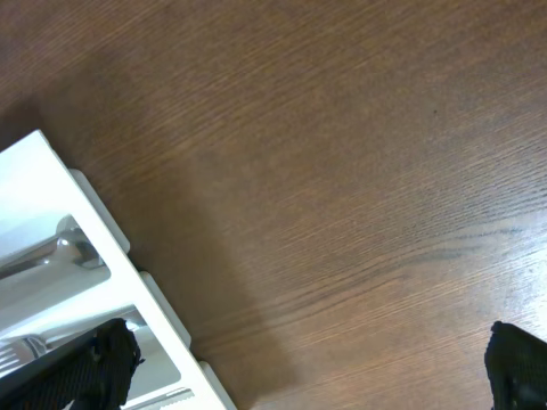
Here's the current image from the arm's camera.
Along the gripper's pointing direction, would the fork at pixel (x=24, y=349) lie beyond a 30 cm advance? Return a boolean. False
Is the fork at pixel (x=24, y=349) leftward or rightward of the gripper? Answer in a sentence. With respect to the fingers, the fork at pixel (x=24, y=349) is located on the left.
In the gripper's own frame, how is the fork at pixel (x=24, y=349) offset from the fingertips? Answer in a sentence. The hand-frame displacement from the fingertips to the fork at pixel (x=24, y=349) is 26.4 cm to the left, 19.2 cm down and 17.8 cm forward.
